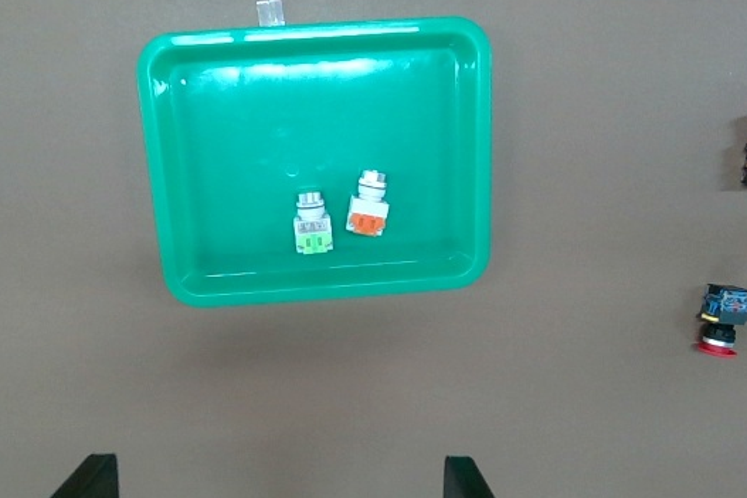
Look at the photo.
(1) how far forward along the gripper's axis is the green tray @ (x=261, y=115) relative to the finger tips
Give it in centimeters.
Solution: Around 39.9 cm
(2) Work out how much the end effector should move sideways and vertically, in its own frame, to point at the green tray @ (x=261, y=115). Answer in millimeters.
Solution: Left by 46 mm, up by 172 mm
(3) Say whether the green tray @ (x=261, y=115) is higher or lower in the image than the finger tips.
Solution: Higher
